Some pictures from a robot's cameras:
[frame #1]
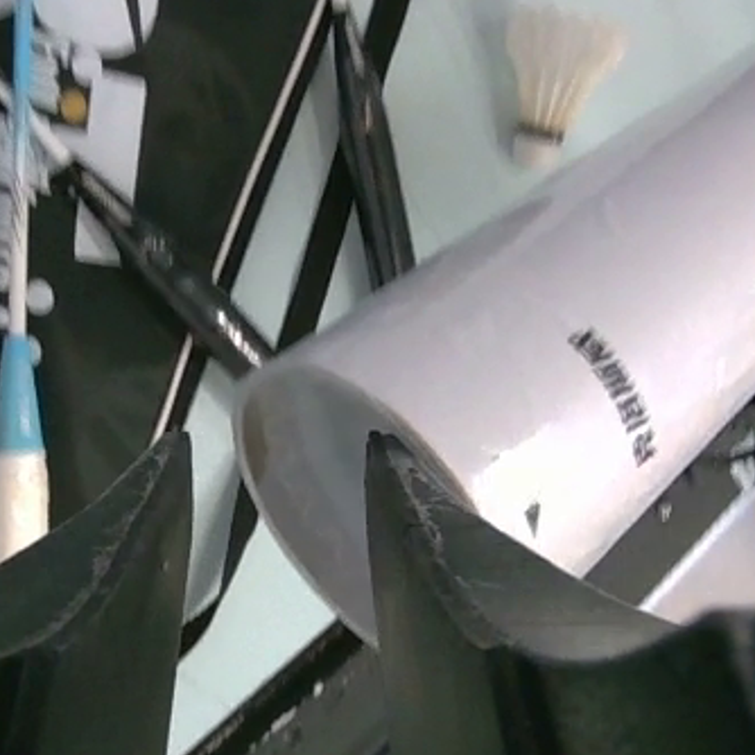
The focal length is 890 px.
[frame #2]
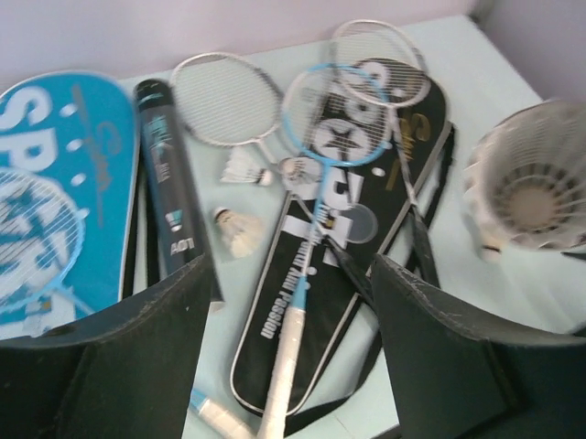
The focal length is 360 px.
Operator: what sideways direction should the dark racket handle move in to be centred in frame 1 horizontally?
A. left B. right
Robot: B. right
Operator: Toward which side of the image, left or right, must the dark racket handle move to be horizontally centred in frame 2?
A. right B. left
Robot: B. left
